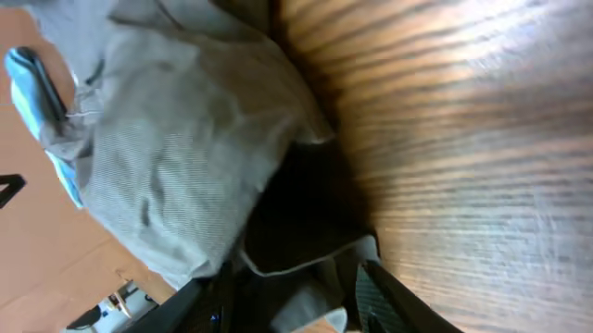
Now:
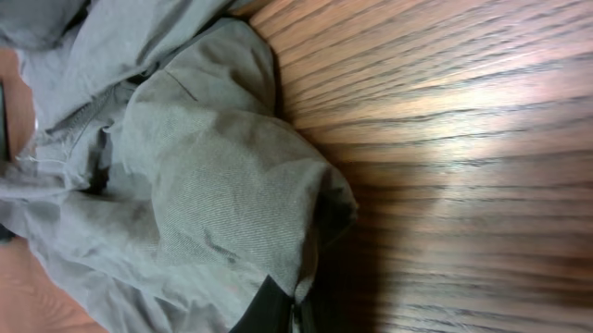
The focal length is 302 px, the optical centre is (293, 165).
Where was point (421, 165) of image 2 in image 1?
out of view
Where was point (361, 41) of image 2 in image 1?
out of view
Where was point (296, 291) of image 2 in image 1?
on the gripper
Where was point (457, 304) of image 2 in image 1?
[567, 147]
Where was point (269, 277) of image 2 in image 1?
on the gripper
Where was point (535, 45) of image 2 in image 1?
out of view
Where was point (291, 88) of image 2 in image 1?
out of view
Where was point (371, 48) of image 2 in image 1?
out of view
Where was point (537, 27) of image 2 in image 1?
out of view
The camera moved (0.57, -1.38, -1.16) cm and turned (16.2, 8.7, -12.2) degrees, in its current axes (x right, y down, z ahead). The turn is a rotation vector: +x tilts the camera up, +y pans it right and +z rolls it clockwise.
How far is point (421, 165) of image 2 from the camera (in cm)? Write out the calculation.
Same point in image 1: out of view, so can't triangulate
Estimated depth ≈ 11.5 cm
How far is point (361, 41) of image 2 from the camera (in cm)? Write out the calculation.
Same point in image 1: out of view, so can't triangulate
Estimated depth ≈ 12.6 cm
